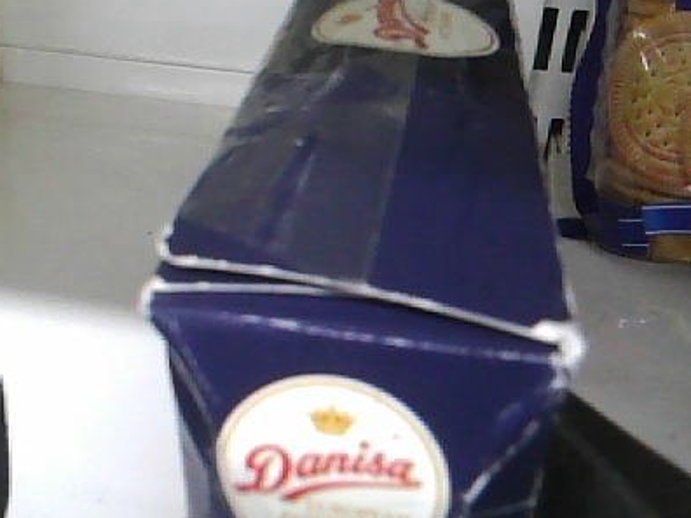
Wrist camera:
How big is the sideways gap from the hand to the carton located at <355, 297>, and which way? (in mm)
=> Right by 11 millimetres
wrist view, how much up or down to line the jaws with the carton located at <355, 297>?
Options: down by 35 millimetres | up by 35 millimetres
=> up by 35 millimetres
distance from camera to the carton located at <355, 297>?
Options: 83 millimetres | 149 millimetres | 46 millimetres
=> 83 millimetres
